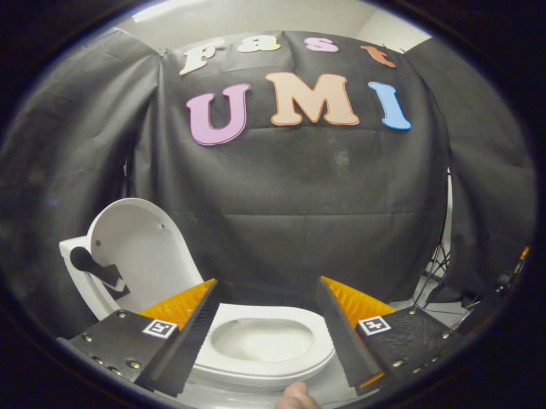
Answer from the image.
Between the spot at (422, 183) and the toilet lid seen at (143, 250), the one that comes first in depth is the toilet lid seen at (143, 250).
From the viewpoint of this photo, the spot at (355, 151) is 65.4 cm away.
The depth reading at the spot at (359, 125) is 64.6 cm.
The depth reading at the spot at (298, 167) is 69.1 cm.
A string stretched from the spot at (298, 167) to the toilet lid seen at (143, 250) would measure 60.4 cm.
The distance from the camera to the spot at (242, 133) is 72.2 cm.
